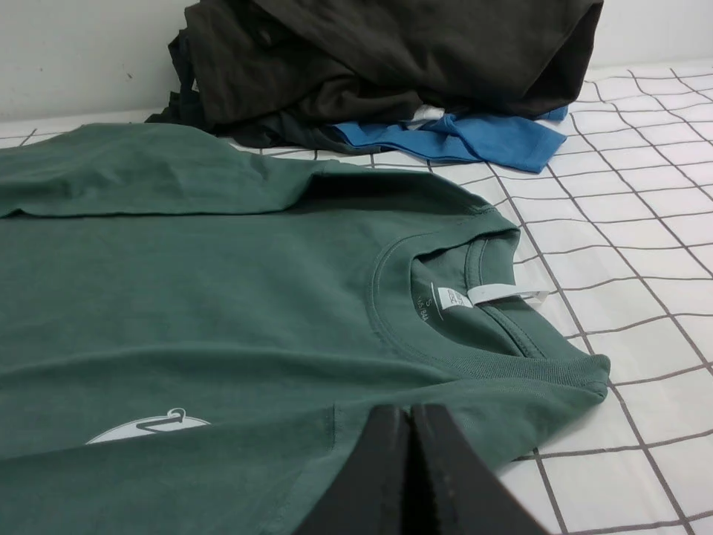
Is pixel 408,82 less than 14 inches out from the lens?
no
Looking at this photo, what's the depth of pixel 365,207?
19.9 inches
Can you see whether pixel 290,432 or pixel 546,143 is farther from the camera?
pixel 546,143
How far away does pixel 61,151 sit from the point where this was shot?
24.0 inches
